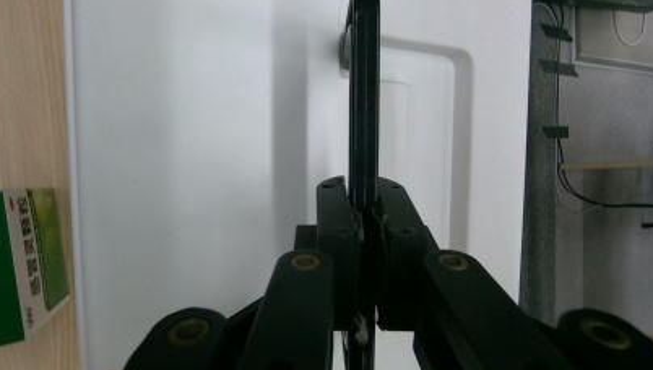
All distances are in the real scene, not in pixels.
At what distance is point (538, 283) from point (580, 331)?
147.3cm

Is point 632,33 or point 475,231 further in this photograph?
point 632,33

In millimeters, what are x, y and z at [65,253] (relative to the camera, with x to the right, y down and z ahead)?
(-195, 52, 262)

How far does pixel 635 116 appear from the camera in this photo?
4.785 feet

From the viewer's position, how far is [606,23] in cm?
137.0

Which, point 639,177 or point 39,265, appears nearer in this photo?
point 39,265

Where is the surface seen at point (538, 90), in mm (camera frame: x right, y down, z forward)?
(763, -342, 1260)

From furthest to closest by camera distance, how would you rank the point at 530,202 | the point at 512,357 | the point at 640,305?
the point at 640,305
the point at 530,202
the point at 512,357

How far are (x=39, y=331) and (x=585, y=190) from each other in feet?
5.425

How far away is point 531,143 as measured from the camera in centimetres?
125.5

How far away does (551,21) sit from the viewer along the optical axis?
126.9 centimetres

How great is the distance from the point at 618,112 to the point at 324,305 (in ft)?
6.010

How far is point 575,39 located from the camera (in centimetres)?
132.0

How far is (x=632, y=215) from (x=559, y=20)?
2.861 ft

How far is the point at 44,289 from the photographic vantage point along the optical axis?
0.222 meters

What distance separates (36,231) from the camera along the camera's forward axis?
0.221m

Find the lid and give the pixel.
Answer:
(195, 156)

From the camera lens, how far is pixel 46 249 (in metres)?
0.231
